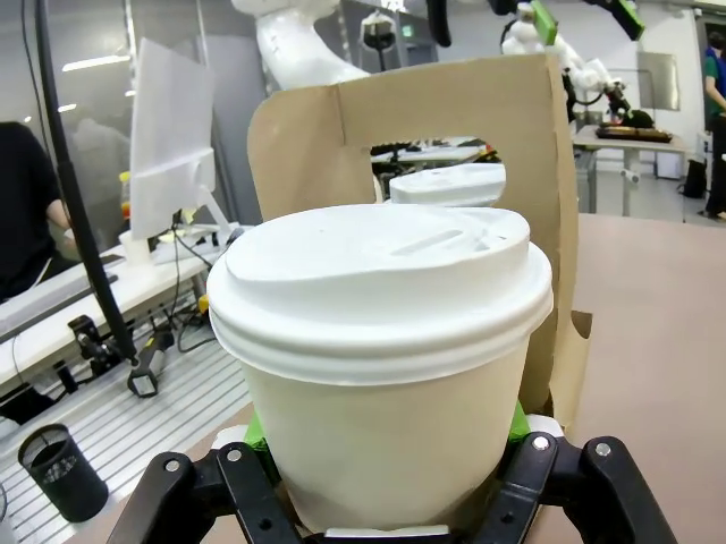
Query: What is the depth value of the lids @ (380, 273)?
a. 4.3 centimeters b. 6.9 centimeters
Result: b. 6.9 centimeters
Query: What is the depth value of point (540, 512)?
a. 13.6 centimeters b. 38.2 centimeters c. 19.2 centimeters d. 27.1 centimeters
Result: c. 19.2 centimeters
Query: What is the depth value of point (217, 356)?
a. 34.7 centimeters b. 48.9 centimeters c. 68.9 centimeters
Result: c. 68.9 centimeters
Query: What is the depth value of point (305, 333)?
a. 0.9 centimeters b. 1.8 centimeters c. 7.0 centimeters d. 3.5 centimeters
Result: c. 7.0 centimeters
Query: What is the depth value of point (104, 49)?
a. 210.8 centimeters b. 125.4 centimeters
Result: a. 210.8 centimeters
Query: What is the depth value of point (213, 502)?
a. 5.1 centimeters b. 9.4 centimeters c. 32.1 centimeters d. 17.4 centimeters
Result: b. 9.4 centimeters
